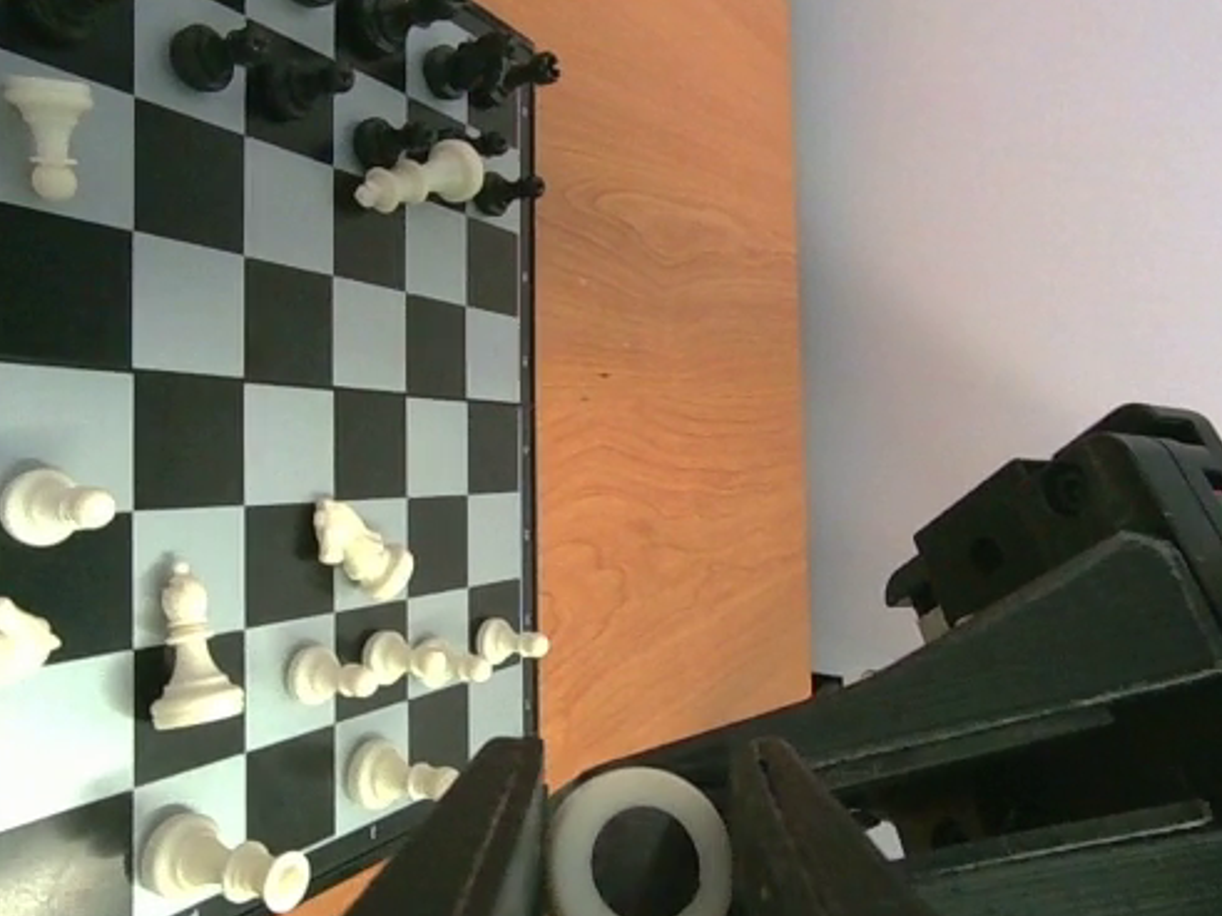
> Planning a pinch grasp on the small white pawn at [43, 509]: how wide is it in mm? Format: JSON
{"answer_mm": 18}
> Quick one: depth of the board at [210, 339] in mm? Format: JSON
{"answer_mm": 241}
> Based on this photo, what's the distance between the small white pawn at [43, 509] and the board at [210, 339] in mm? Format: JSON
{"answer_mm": 61}
